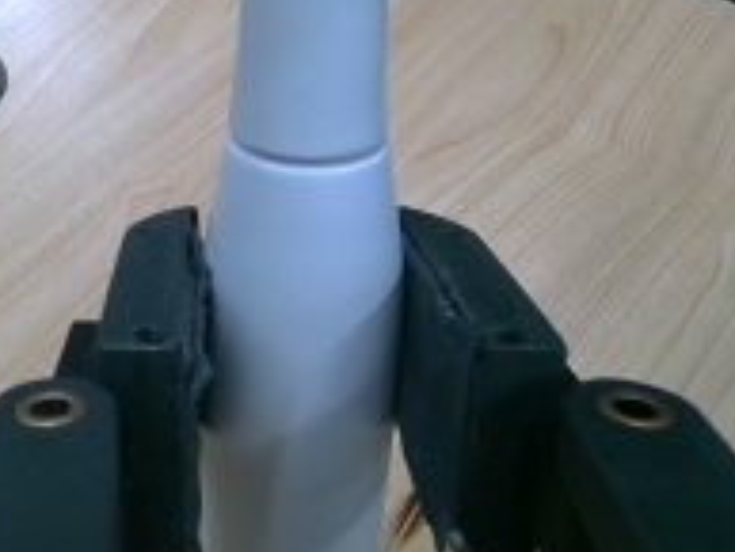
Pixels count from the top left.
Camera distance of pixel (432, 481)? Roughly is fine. 0.09 metres
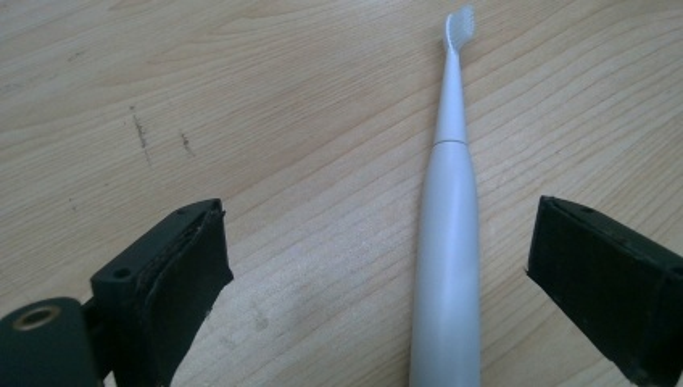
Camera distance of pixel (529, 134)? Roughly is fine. 0.18 metres
